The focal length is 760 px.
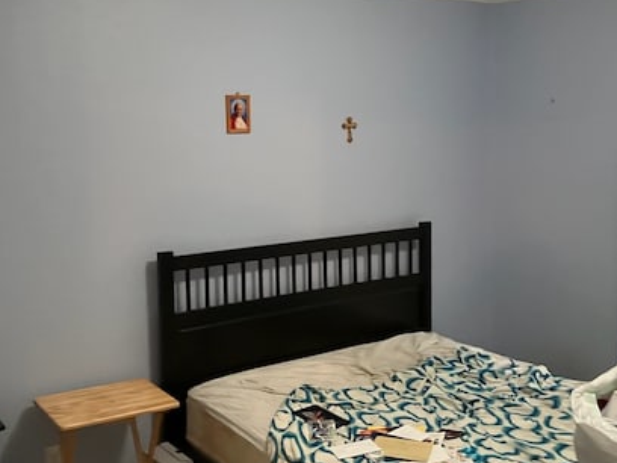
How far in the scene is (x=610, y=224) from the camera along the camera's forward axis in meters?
4.04

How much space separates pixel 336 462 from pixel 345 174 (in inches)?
70.9

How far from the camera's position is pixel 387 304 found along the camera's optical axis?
4154 millimetres

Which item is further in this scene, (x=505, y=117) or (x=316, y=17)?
(x=505, y=117)

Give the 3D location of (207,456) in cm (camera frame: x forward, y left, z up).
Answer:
(325, 43, -96)

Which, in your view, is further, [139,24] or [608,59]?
[608,59]

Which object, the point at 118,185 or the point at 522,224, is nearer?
the point at 118,185

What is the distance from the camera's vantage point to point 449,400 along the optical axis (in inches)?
129

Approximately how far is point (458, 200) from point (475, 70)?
2.58 ft

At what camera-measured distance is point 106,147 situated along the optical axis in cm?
327

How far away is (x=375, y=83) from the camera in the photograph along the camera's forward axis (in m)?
4.10

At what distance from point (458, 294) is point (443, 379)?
3.87 ft

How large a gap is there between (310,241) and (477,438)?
1375 mm

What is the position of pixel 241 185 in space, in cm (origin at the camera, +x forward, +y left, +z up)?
(367, 33, 23)

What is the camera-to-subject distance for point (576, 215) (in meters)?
4.21

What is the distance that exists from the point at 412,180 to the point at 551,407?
1602 millimetres

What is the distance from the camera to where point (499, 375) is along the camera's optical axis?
351 cm

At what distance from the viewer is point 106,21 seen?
320 cm

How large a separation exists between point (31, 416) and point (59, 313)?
439mm

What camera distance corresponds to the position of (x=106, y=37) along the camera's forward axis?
321 centimetres

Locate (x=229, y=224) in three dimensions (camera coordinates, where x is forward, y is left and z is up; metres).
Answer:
(3.66, 0.39, 0.03)
